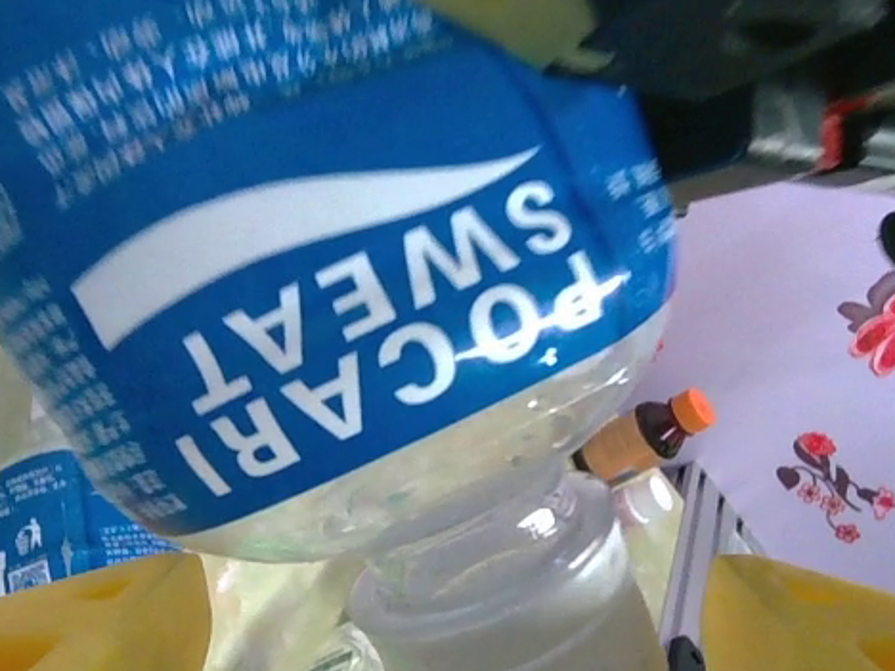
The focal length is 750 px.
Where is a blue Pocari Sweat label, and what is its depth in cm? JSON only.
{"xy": [274, 224], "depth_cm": 5.4}
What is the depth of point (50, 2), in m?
0.054
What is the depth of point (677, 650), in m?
0.507
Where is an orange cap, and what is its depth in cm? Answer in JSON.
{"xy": [689, 406], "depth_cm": 51.3}
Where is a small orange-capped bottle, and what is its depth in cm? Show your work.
Pixel: (643, 438)
Endpoints: (631, 411), (657, 462)
Size in pixels = sqrt((657 - 631)^2 + (462 - 411)^2) = 57 px
Actual size ≈ 3.9 cm
Distance = focal length * actual size / size in pixels = 750 * 3.9 / 57 = 51.3 cm
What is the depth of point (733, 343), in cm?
65.9
